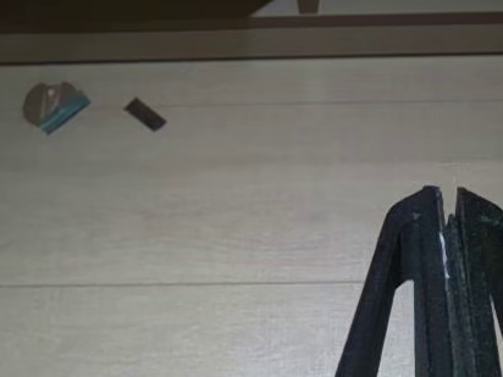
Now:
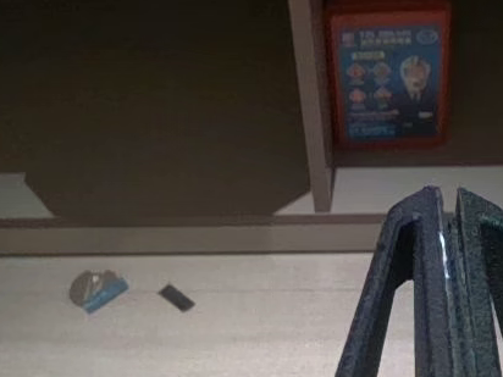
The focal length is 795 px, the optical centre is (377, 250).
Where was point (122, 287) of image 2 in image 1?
[83, 102]
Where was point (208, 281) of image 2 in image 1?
[179, 93]
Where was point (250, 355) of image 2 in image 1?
[232, 183]
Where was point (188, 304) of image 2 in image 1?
[159, 122]
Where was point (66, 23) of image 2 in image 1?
out of view
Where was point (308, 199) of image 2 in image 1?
out of view
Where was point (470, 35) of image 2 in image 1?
out of view
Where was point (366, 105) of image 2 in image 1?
out of view
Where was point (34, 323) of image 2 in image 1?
out of view
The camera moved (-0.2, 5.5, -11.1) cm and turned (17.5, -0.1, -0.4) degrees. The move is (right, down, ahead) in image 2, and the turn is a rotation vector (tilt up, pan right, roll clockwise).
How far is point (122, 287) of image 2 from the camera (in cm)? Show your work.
Same point in image 1: (83, 102)
Lens distortion: small
Corrected for the turn = (83, 102) rotated by (-17.5, 0.1, 0.4) degrees = (88, 345)
Shift in y = 345 - 287 = 58 px
Pixels from centre = 345 - 250 = 95 px
Depth = (focal length * move down - pixels from centre * move ahead) / shift = (795 * 5.5 - 95 * (-11.1)) / 58 = (4372.5 - (-1054.5)) / 58 = 5427 / 58 = 93.6 cm
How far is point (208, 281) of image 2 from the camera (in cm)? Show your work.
Same point in image 1: (179, 93)
Lens distortion: small
Corrected for the turn = (179, 93) rotated by (-17.5, 0.1, 0.4) degrees = (183, 337)
Shift in y = 337 - 281 = 56 px
Pixels from centre = 337 - 250 = 87 px
Depth = (focal length * move down - pixels from centre * move ahead) / shift = (795 * 5.5 - 87 * (-11.1)) / 56 = (4372.5 - (-965.7)) / 56 = 5338.2 / 56 = 95.3 cm
